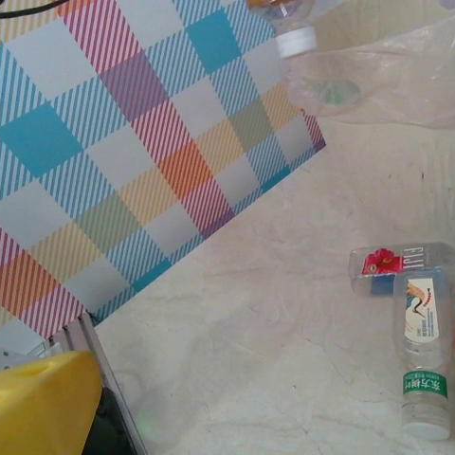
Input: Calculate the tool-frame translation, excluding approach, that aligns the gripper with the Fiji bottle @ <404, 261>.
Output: Move the gripper 149 mm right and 159 mm down.
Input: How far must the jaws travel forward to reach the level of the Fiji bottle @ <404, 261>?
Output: Still 315 mm.
